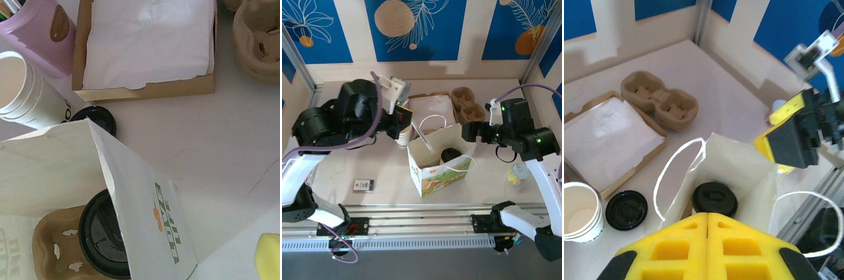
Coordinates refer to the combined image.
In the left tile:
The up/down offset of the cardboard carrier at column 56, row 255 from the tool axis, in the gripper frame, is 9.3 inches down.
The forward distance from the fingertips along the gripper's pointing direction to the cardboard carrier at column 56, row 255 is 8.1 inches.
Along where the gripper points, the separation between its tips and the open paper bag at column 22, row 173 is 5.1 inches.
